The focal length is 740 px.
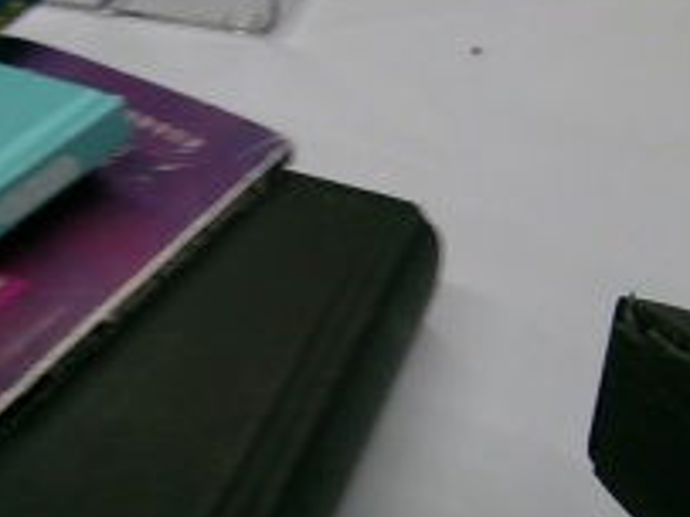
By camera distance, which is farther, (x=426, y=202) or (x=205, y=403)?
(x=426, y=202)

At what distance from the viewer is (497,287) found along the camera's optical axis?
21.2 centimetres

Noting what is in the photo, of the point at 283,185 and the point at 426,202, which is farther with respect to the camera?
the point at 426,202

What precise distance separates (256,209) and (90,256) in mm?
42

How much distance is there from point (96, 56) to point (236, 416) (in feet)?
0.69

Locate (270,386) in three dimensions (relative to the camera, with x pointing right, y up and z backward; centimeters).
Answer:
(-1.5, -2.5, -14.1)

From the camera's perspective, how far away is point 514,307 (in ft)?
0.68

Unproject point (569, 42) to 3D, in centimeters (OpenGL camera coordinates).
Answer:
(8.3, 8.1, -30.2)

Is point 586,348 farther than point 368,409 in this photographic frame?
Yes

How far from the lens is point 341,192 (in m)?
0.18

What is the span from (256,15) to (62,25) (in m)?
0.09

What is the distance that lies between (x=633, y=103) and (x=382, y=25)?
100 mm

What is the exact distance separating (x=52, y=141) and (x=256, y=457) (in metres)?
0.07

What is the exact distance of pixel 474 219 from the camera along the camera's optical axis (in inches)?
9.12

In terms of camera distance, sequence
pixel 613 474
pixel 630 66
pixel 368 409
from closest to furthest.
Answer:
pixel 613 474, pixel 368 409, pixel 630 66

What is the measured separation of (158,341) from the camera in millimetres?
147

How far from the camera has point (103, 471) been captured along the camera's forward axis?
12.6 cm

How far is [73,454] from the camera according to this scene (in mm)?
128

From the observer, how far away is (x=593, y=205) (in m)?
0.24

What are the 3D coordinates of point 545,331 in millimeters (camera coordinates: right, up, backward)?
(51, -19, -202)

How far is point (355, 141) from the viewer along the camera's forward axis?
257 millimetres

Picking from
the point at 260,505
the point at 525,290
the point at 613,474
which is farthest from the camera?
the point at 525,290

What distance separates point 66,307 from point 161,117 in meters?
0.07
